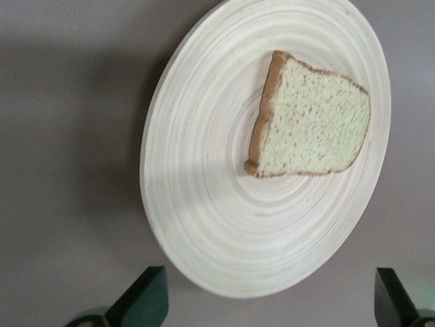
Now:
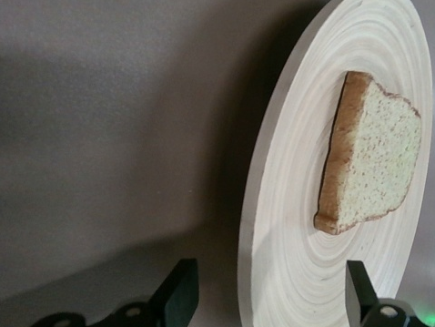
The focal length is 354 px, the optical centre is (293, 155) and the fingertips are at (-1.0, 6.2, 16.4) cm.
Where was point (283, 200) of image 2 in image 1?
[200, 143]
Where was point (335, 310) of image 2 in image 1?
[268, 241]
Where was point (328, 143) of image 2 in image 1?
[259, 107]
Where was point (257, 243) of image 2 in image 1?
[158, 170]
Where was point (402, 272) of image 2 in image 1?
[353, 230]
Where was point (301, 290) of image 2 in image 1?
[228, 217]
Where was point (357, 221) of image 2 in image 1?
[285, 172]
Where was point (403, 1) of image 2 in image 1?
out of view
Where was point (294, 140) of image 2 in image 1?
[209, 100]
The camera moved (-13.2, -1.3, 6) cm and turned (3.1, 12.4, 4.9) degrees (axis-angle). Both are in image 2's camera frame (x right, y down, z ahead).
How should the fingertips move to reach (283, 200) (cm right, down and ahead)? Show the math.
Same point in image 1: (200, 143)
Lens distortion: small
Without the rotation = (200, 143) rotated by (-3.1, -12.4, -4.9) degrees = (112, 174)
Parallax in x = 112 - 283 = -171 px
Pixels from centre = 112 - 293 = -181 px
Depth = (focal length · move right - pixels from centre · move ahead) / parallax = (354 · (-13.2) - (-181) · 6) / (-171) = (-4672.8 - (-1086)) / (-171) = -3586.8 / (-171) = 21.0 cm
Right of the camera = (x - centre x) · depth / focal length = (283 - 293) · 21.0 / 354 = -0.6 cm
Down from the camera = (y - centre y) · depth / focal length = (200 - 155) · 21.0 / 354 = 2.7 cm
From the fingertips = (right, down, depth) - fingertips = (-0.6, 2.7, 21.0) - (-1.0, 6.2, 16.4) = (0.4, -3.5, 4.6) cm
Would closing now pinch that exact spot? no
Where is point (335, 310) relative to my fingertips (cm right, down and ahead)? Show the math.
Same point in image 1: (268, 241)
Lens distortion: small
Without the rotation = (268, 241) rotated by (-3.1, -12.4, -4.9) degrees = (196, 271)
Parallax in x = 196 - 335 = -139 px
Pixels from centre = 196 - 293 = -97 px
Depth = (focal length · move right - pixels from centre · move ahead) / parallax = (354 · (-13.2) - (-97) · 6) / (-139) = (-4672.8 - (-582)) / (-139) = -4090.8 / (-139) = 29.4 cm
Right of the camera = (x - centre x) · depth / focal length = (335 - 293) · 29.4 / 354 = 3.5 cm
Down from the camera = (y - centre y) · depth / focal length = (310 - 155) · 29.4 / 354 = 12.9 cm
From the fingertips = (right, down, depth) - fingertips = (3.5, 12.9, 29.4) - (-1.0, 6.2, 16.4) = (4.5, 6.7, 13.0) cm
Would closing now pinch that exact spot? no
